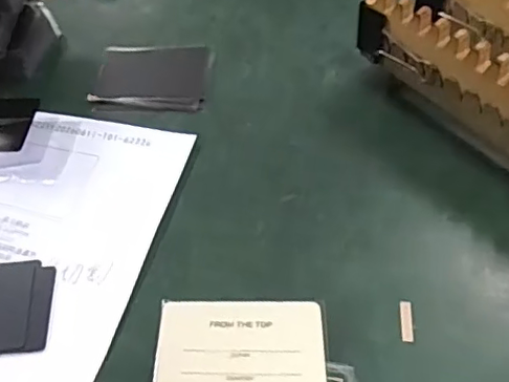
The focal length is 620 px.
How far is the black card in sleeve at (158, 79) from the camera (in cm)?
48.6
